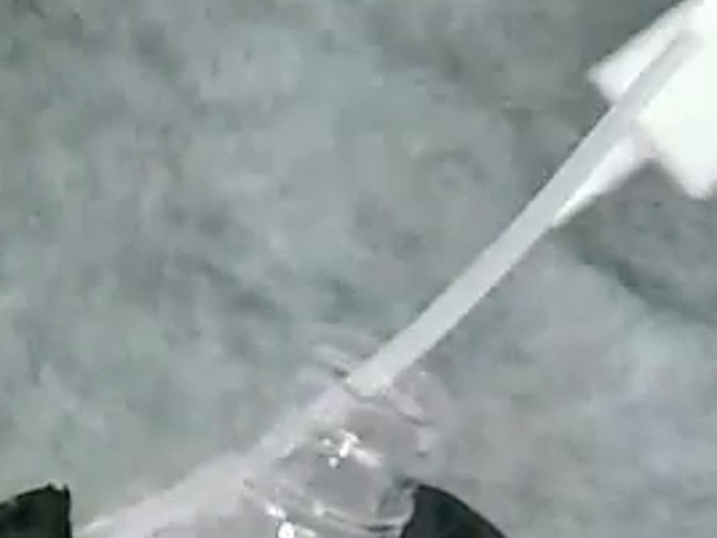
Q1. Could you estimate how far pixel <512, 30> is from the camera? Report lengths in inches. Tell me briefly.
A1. About 7.1 in.

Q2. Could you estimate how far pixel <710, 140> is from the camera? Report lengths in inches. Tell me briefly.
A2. About 7.0 in.

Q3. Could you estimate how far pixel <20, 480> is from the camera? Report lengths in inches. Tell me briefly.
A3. About 8.1 in.

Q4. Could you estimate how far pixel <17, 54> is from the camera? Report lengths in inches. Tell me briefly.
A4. About 6.9 in.

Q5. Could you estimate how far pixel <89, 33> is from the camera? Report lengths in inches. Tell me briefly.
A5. About 6.9 in.

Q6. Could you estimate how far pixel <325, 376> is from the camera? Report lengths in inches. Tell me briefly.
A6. About 7.9 in.

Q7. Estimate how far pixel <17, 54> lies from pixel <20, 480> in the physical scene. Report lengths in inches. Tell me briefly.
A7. It's about 2.9 in.

